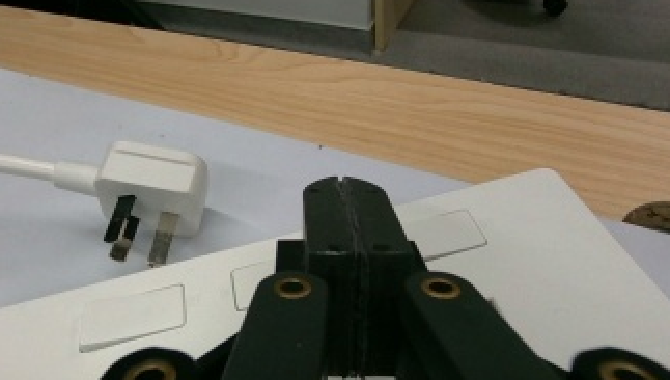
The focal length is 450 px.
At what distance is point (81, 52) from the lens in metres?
0.32

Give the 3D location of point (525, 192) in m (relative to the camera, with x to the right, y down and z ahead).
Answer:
(0.059, 0.001, 0.144)

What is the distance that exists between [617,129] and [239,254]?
0.19 meters

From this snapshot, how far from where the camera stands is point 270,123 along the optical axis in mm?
249

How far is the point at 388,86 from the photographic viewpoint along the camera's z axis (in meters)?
0.26

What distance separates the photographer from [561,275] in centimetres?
12.4

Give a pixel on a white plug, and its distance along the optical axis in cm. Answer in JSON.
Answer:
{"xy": [152, 181], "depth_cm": 14.6}

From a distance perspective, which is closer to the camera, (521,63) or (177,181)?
(177,181)

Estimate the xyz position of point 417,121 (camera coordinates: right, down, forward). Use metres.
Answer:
(0.043, -0.036, 0.241)

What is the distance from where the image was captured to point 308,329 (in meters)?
0.06

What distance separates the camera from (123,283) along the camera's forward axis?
0.428ft

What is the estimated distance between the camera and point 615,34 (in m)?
1.35

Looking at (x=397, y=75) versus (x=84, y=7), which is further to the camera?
(x=84, y=7)

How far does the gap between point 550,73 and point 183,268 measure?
4.328 feet

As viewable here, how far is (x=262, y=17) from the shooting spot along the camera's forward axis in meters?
1.47

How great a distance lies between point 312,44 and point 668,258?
133.7 centimetres

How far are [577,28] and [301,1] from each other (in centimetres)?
82.6

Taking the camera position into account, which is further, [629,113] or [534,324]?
[629,113]
